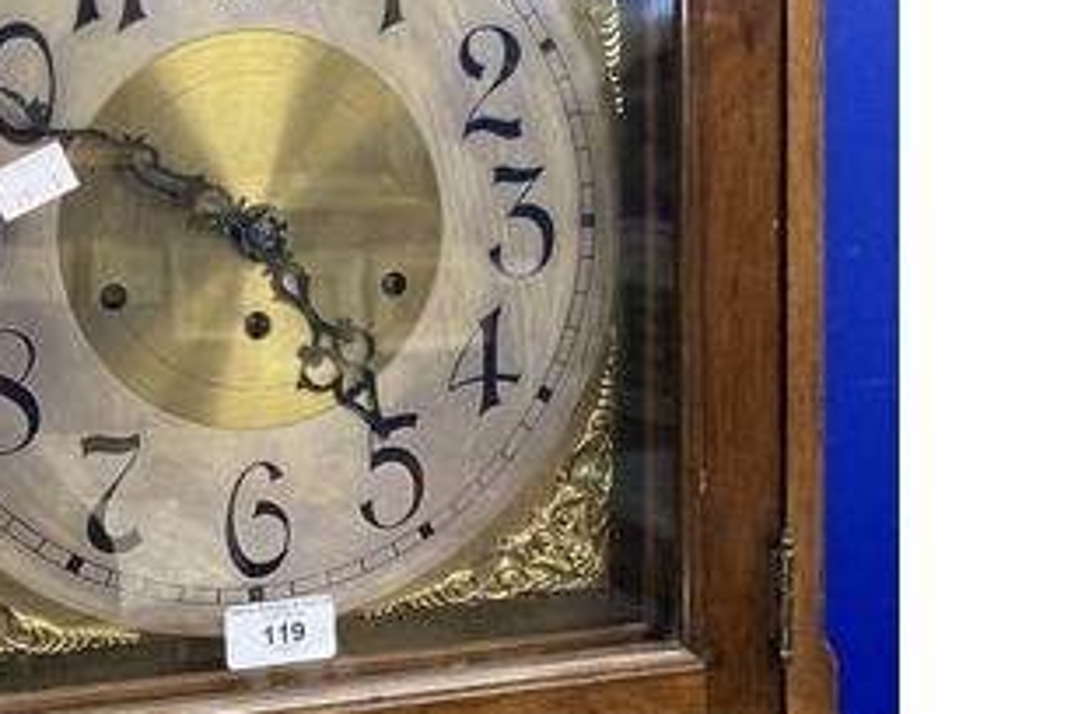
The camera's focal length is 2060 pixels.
the brass center disc near <253, 155> how wide
Answer:
About 13.5 cm, judging by the image.
What's the range from the camera to the brass clock dial near <162, 309>?
Answer:
It's roughly 72.2 cm from the lens.
